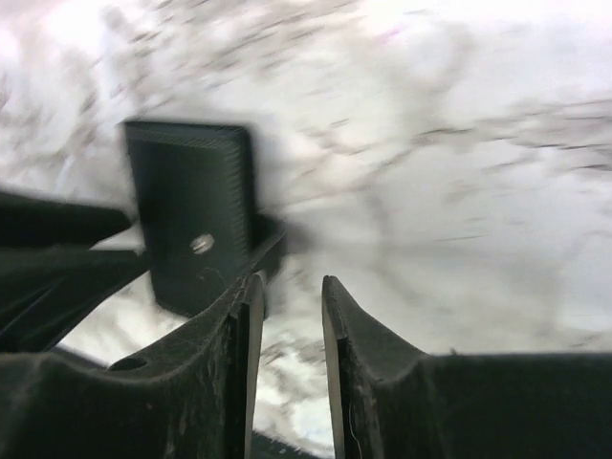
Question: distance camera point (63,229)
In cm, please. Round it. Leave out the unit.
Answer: 20

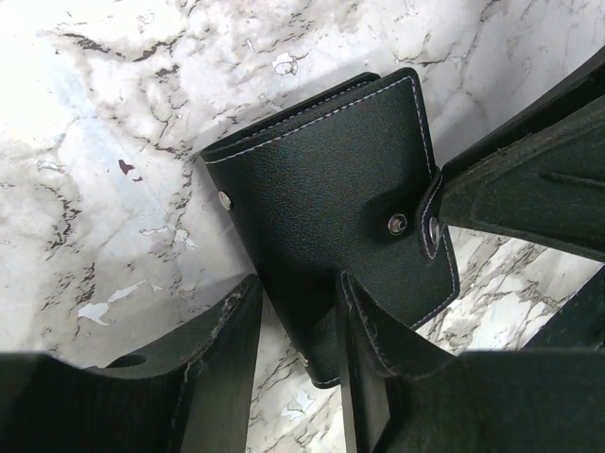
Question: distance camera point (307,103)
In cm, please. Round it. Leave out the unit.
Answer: 14

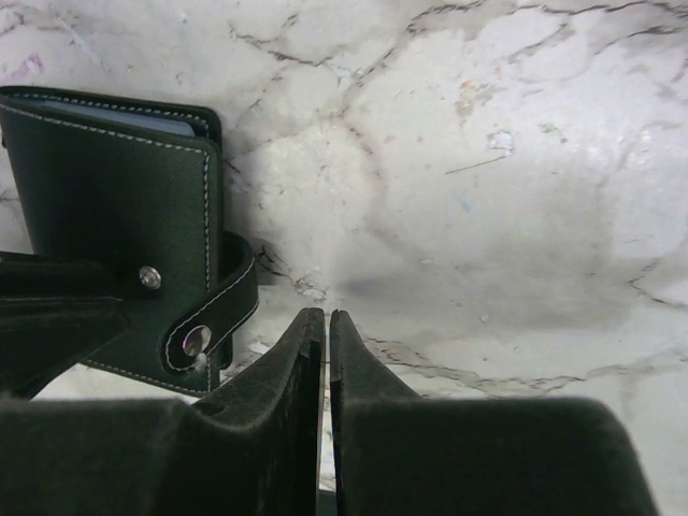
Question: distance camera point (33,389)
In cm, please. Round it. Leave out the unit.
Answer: 14

